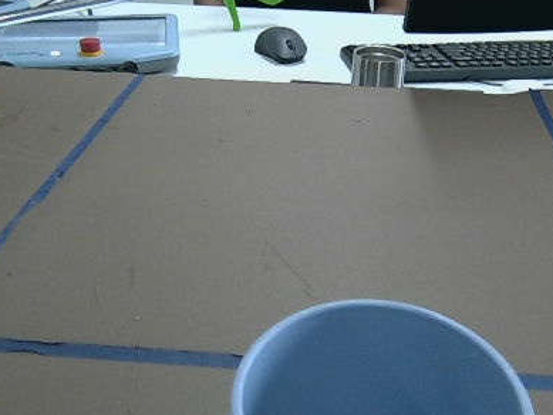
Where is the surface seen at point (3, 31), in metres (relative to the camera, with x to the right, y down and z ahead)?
(-0.426, -0.274, 1.043)

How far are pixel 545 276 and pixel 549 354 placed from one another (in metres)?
0.072

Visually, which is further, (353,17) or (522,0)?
(353,17)

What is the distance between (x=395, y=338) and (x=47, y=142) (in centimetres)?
41.7

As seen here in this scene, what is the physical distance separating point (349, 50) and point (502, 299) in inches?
29.22

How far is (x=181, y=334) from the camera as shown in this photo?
34.5cm

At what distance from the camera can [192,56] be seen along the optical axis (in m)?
1.057

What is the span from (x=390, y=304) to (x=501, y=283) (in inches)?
8.33

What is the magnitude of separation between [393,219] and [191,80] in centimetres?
31.0

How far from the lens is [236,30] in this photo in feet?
3.864

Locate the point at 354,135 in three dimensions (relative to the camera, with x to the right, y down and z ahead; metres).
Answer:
(0.068, -0.062, 0.565)

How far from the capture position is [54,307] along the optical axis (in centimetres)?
36.3

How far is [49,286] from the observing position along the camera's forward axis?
38.0cm

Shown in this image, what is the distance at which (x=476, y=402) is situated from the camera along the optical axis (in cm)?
19.1

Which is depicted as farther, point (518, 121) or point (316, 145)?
point (518, 121)

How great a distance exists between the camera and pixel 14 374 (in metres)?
0.320

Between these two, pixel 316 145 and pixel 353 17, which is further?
pixel 353 17

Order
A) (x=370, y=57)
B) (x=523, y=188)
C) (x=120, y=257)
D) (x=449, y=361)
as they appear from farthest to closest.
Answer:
1. (x=370, y=57)
2. (x=523, y=188)
3. (x=120, y=257)
4. (x=449, y=361)

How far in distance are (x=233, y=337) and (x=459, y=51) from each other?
83.0 cm

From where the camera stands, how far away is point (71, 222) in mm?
439

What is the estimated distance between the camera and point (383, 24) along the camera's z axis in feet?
4.085

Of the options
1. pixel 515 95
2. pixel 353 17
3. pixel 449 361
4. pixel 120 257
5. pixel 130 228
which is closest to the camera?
pixel 449 361

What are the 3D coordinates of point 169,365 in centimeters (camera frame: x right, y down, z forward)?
(-5.2, 7.8, 32.5)
